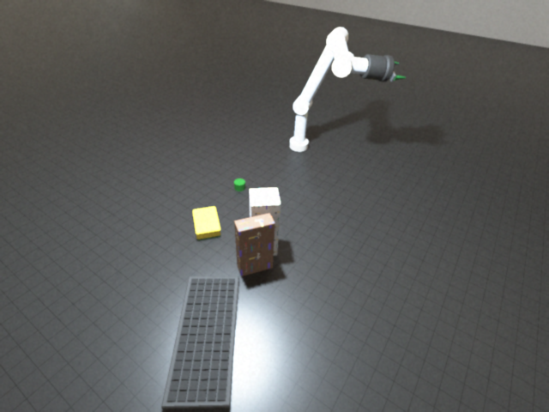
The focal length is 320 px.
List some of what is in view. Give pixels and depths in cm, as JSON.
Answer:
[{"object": "box", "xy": [255, 244], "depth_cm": 78.6}, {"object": "sponge", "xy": [207, 223], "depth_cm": 95.0}, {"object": "keyboard", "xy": [204, 346], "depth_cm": 69.2}]

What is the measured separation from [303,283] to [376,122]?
105.1cm

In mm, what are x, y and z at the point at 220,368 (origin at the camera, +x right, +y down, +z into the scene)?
(-113, 336, 658)

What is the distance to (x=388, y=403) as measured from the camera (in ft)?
2.078

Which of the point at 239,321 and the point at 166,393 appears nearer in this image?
the point at 166,393

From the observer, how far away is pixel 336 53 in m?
1.008

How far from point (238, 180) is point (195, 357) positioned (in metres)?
0.612

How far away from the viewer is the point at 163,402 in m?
0.607

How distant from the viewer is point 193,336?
70.3cm

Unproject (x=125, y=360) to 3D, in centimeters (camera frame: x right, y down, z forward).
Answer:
(-31.6, 32.9, 67.6)

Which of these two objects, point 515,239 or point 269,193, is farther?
point 515,239

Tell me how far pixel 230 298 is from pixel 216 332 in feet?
0.298

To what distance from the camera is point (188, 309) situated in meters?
0.753

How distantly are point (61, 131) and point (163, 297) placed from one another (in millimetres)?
1040

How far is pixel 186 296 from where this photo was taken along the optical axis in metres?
0.782

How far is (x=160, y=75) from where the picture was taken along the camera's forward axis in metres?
1.948

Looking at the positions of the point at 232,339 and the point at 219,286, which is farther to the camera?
the point at 219,286

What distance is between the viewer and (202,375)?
2.113 ft
